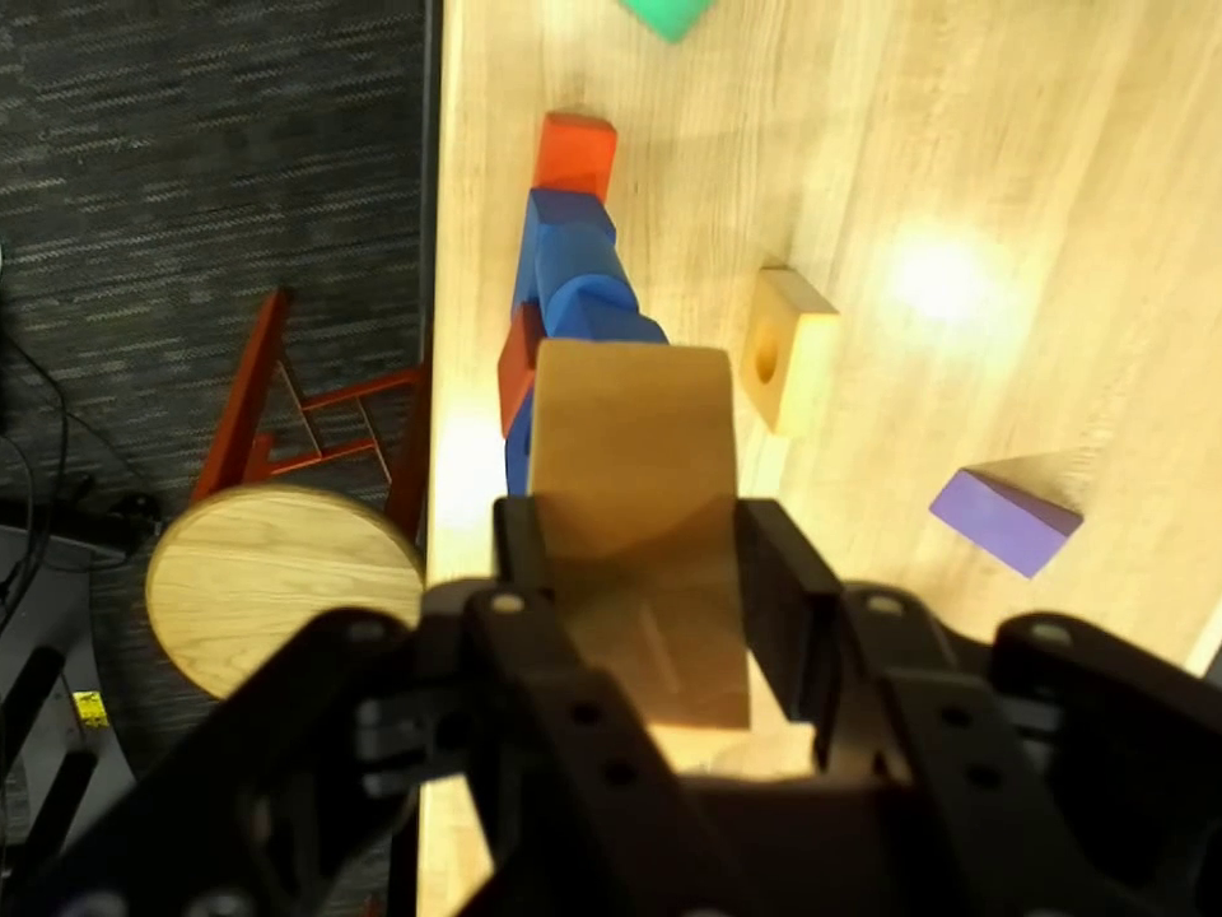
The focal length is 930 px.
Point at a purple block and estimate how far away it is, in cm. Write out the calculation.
Position in the image: (1013, 524)
Endpoints: (983, 548), (1022, 490)
Size in the image = √((1022 − 983)² + (548 − 490)²) = 70 px
True size ≈ 4.6 cm
Distance = focal length × true size ÷ size in the image = 930 × 4.6 ÷ 70 = 61.1 cm
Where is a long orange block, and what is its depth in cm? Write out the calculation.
Position in the image: (578, 138)
Endpoints: (538, 148), (613, 163)
Size in the image = √((613 − 538)² + (163 − 148)²) = 76 px
True size ≈ 4.0 cm
Distance = focal length × true size ÷ size in the image = 930 × 4.0 ÷ 76 = 48.9 cm
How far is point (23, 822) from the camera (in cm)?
190.2
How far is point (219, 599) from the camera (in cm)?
107.0
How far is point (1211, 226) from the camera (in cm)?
55.0
